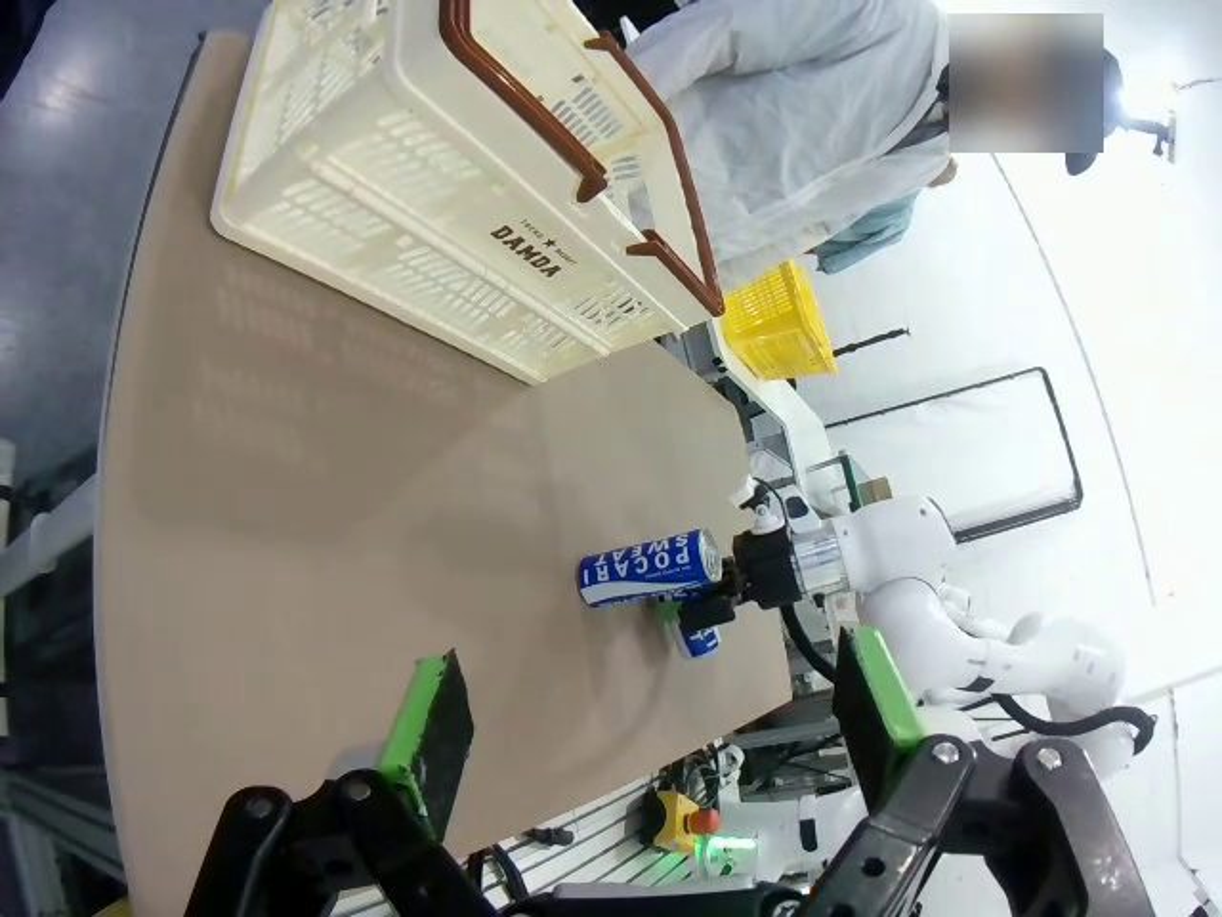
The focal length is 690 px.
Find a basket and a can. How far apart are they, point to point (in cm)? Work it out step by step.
Basket: at (464, 163), depth ≈ 36.5 cm
Can: at (680, 562), depth ≈ 61.4 cm
Gap in the image plane ≈ 29.7 cm
Depth gap = 61.4 − 36.5 = 24.9 cm
Distance = √(gap in the image plane² + depth gap²) = √(29.7² + 24.9²) = 38.8 cm
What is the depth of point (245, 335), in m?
0.384
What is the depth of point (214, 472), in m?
0.343
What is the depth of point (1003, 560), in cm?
330.1
